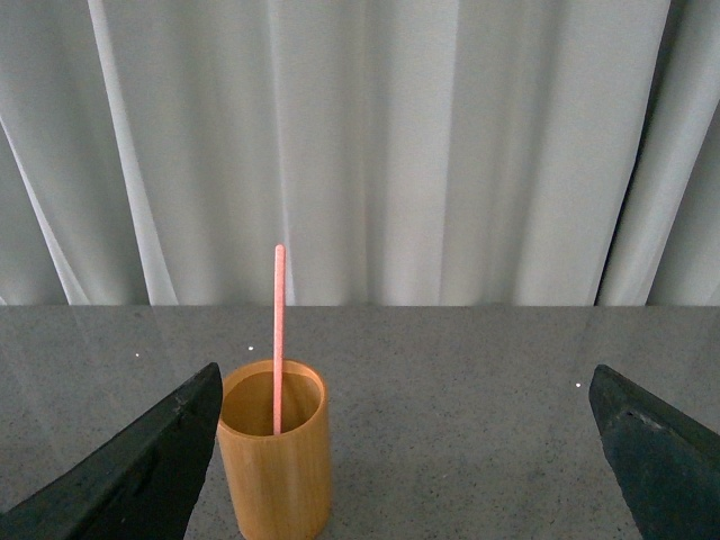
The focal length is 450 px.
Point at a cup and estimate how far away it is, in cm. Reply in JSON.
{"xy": [278, 473], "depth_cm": 30.3}
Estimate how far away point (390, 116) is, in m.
0.541
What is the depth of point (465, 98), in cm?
51.2
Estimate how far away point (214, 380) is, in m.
0.095
